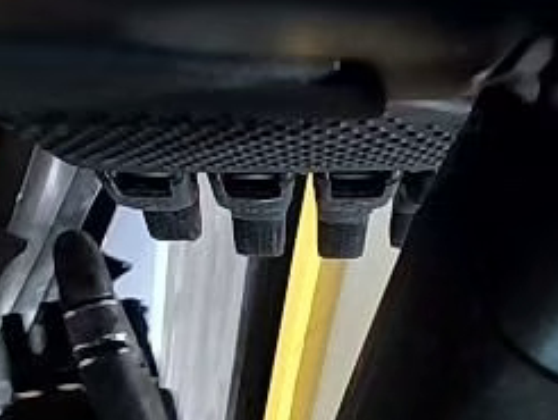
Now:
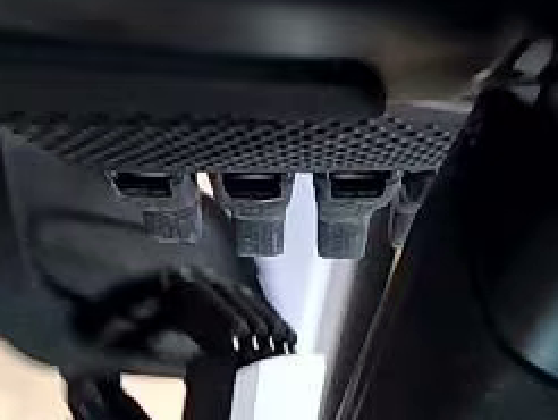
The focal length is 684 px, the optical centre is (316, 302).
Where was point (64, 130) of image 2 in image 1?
on the gripper
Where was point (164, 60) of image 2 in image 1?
on the gripper
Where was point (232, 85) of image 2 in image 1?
on the gripper
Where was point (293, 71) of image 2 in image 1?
on the gripper
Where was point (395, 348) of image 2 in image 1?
on the gripper
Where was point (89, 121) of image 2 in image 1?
on the gripper
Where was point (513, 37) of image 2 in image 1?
on the gripper
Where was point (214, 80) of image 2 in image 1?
on the gripper
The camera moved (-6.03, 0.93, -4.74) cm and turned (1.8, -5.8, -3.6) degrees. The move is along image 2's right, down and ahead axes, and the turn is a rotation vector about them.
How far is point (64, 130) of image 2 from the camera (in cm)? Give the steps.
In image 1: it moves with the camera, so can't triangulate
Estimated depth ≈ 8.1 cm
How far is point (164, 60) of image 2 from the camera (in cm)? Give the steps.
In image 1: it moves with the camera, so can't triangulate
Estimated depth ≈ 6.0 cm
